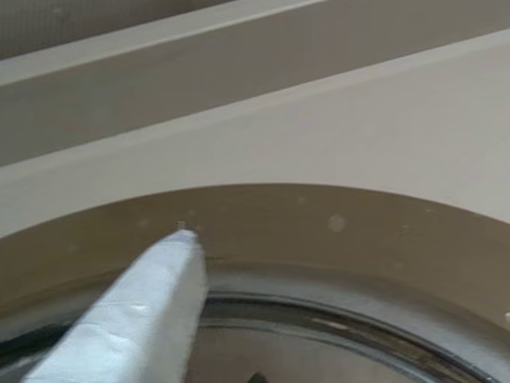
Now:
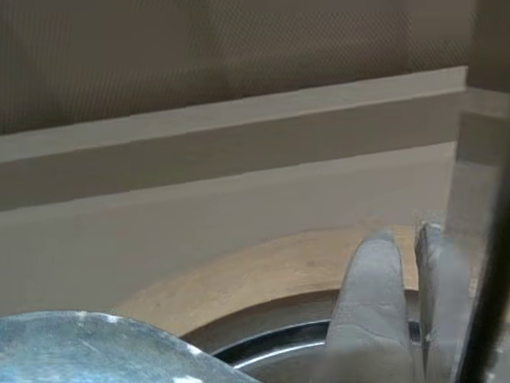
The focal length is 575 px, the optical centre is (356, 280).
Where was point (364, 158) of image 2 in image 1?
[158, 118]
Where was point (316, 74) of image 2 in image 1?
[79, 20]
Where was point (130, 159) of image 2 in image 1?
out of view
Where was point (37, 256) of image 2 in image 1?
out of view
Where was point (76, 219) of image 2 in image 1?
out of view
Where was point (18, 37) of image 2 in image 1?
out of view
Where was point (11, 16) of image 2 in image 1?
out of view
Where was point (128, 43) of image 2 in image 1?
out of view
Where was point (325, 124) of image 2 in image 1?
[92, 75]
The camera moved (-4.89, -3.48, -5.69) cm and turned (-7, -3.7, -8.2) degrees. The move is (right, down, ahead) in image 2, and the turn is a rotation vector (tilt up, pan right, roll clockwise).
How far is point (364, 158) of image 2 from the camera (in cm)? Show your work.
In image 1: (158, 118)
Lens distortion: small
With the camera's turn undone = (158, 118) rotated by (7, 3.7, 8.2) degrees = (221, 18)
Shift in x = 221 - 364 = -143 px
Pixels from centre = 221 - 356 = -135 px
Depth = (focal length * move right - pixels from centre * move ahead) / shift = (575 * (-4.89) - (-135) * (-5.69)) / (-143) = (-2811.75 - 768.15) / (-143) = -3579.9 / (-143) = 25.0 cm
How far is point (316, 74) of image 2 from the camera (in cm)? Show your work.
In image 1: (79, 20)
Lens distortion: small
With the camera's turn undone = (79, 20) rotated by (7, 3.7, 8.2) degrees = (152, -98)
Shift in y = -98 - 74 = -172 px
Pixels from centre = -98 - 280 = -378 px
Depth = (focal length * move down - pixels from centre * move ahead) / shift = (575 * (-3.48) - (-378) * (-5.69)) / (-172) = (-2001 - 2150.82) / (-172) = -4151.82 / (-172) = 24.1 cm
